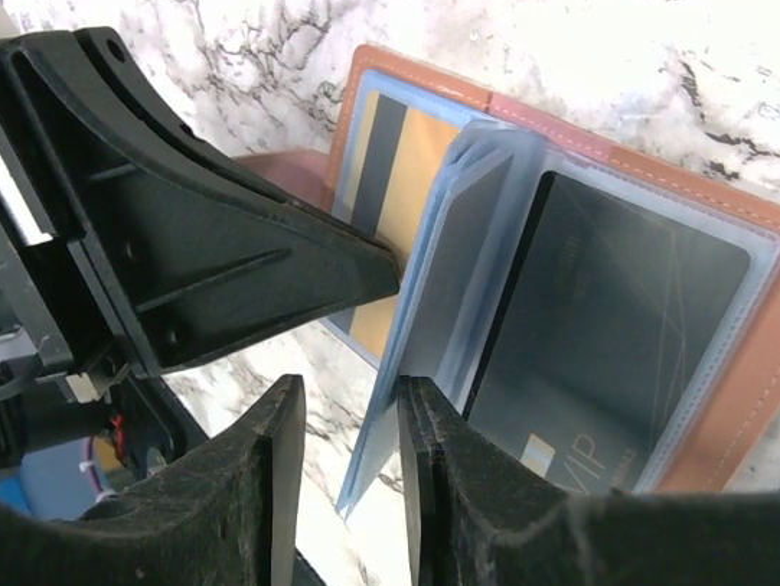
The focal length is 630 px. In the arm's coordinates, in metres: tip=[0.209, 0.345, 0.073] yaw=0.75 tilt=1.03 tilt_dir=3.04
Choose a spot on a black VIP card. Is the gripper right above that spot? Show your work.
Black VIP card: pixel (626, 280)
Going straight down, the gripper lands at: (467, 356)
Offset right in the picture ≈ 0.039 m
Offset up in the picture ≈ 0.024 m
Picture right, in the arm's axes = (cos(yaw), sin(yaw)) = (cos(0.75), sin(0.75)) = (0.732, 0.682)
Picture up, in the arm's axes = (-sin(yaw), cos(yaw)) = (-0.682, 0.732)
Move = offset right * picture right + offset up * picture up = 0.039 * (0.732, 0.682) + 0.024 * (-0.682, 0.732) = (0.012, 0.044) m
New position = tip + move = (0.209, 0.345) + (0.012, 0.044) = (0.221, 0.389) m
Distance to move = sqrt(0.012^2 + 0.044^2) = 0.046 m
Lined up (within 0.02 m)? 0.046 >= 0.02, so no
